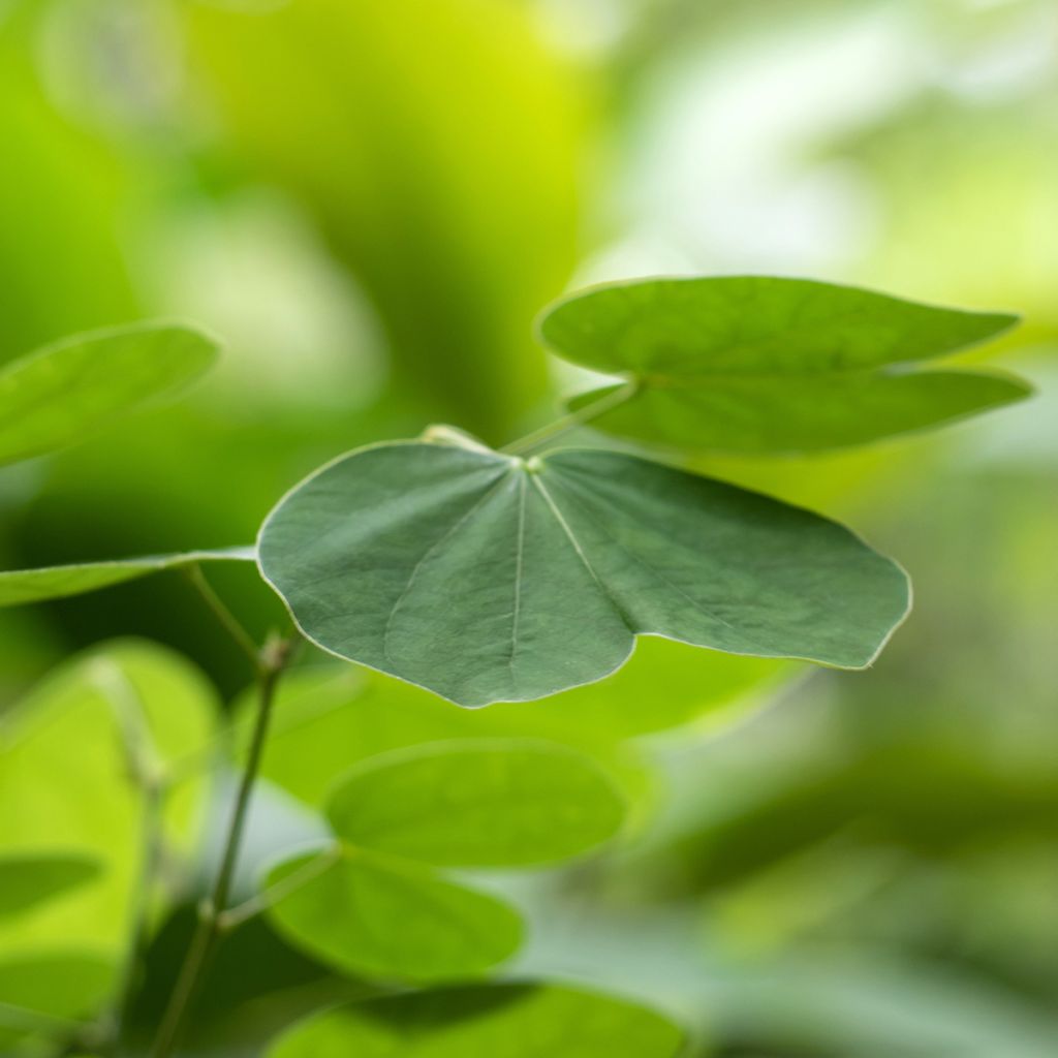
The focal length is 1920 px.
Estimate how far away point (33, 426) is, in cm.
22.4
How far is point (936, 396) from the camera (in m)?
0.236
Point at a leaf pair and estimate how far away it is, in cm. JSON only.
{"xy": [560, 569], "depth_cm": 20.8}
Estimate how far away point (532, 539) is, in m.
0.212
